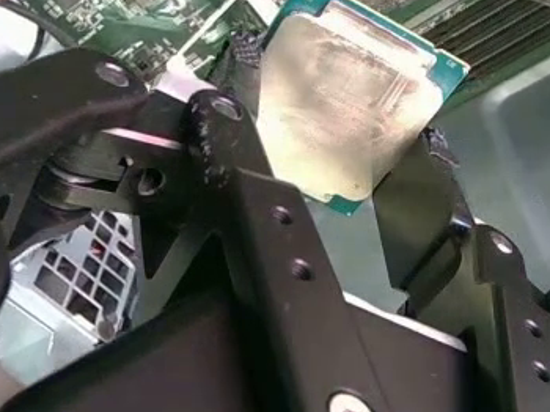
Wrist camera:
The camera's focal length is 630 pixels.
**Question:** What's the distance from my viewpoint to the spot at pixel (77, 321)?
**Answer:** 32.8 centimetres

**Question:** The spot at pixel (278, 331) — depth?
**Answer:** 7.0 centimetres

**Question:** What's the distance between the spot at pixel (483, 269) and the spot at pixel (278, 331)?
**Answer:** 5.2 centimetres

**Question:** I need to know which of the spot at pixel (330, 5) and the spot at pixel (115, 164) is farther from the camera.
**Answer:** the spot at pixel (330, 5)

**Question:** Range to the spot at pixel (483, 269)?
**Answer:** 10.8 centimetres

**Question:** What's the 3D distance the spot at pixel (115, 164) to the spot at pixel (77, 321)?
**Answer:** 24.6 centimetres

**Question:** So how far away from us is the spot at pixel (139, 338) in this picture?
**Answer:** 7.0 centimetres

